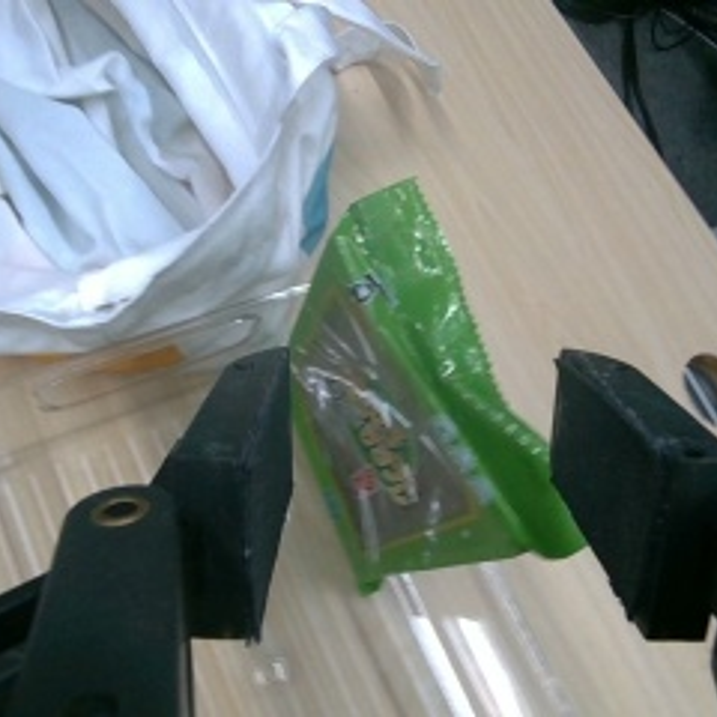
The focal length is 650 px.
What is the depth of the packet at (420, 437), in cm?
19.7
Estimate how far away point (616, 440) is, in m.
0.083
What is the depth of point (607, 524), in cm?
8.6
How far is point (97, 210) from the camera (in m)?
0.300
